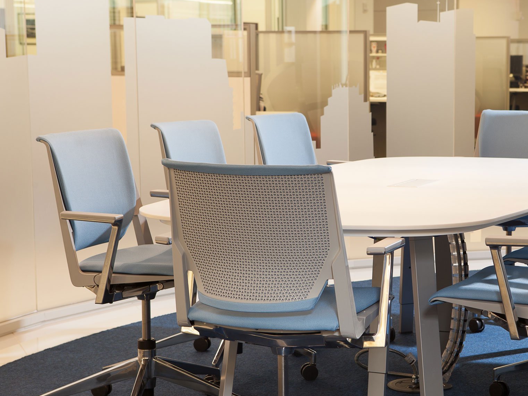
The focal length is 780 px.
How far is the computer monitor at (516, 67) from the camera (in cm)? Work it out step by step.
Edges: (516, 54), (516, 76)
True size ~ 16.7 cm
Size in the image = 76 - 54 = 22 px
Depth = focal length * true size / size in the image = 780 * 16.7 / 22 = 592.1 cm
